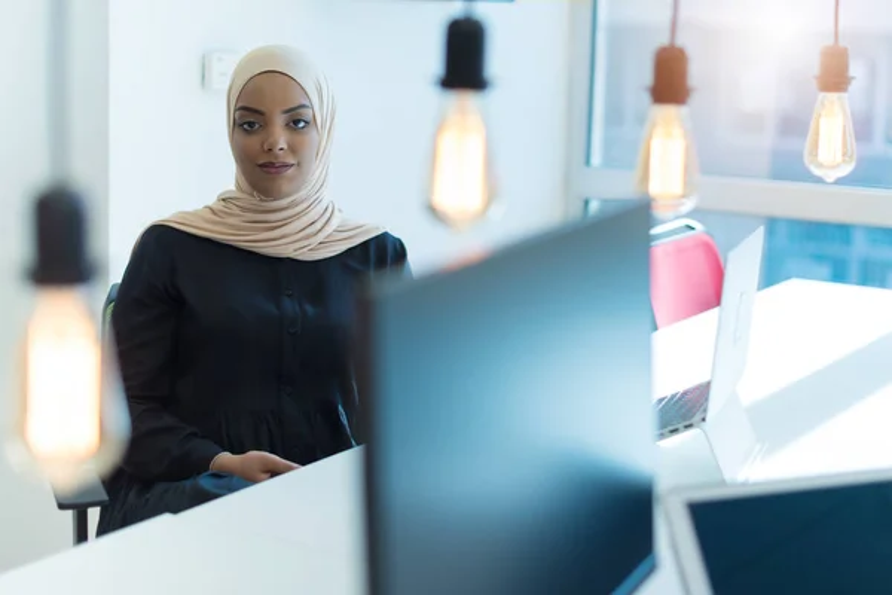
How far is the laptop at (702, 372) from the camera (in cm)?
191.2
